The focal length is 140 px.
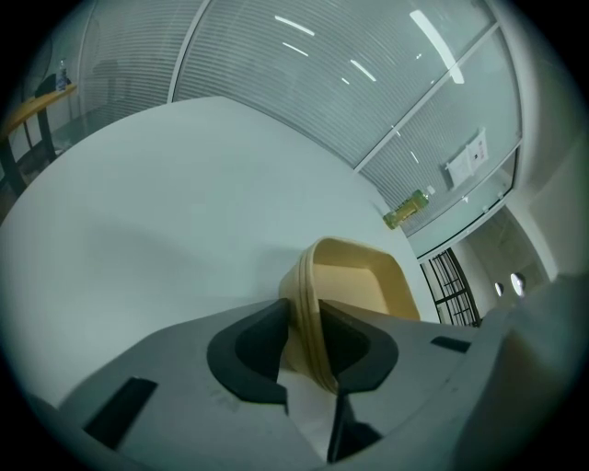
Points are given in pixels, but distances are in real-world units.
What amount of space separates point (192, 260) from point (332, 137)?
30.53 inches

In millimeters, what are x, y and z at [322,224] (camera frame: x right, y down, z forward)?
(46, -18, 243)

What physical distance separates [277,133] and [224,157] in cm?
30.3

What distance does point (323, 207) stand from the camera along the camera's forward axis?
27.9cm

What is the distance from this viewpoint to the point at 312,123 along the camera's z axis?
1.839 ft

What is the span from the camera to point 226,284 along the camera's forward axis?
11.2cm

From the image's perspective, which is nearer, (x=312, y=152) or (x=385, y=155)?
(x=312, y=152)

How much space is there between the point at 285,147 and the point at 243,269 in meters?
0.371

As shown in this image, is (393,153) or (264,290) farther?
(393,153)

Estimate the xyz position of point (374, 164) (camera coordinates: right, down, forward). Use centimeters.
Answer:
(46.3, -41.9, 71.4)

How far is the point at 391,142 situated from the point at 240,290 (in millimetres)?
944

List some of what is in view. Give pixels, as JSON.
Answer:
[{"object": "bowl", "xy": [354, 286]}]

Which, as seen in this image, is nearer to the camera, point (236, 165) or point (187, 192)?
point (187, 192)

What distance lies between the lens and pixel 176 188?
0.129m

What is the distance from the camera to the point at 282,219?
0.643 ft

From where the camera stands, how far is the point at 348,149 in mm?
658

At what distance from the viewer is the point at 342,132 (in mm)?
588

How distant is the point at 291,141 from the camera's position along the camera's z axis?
42.6cm
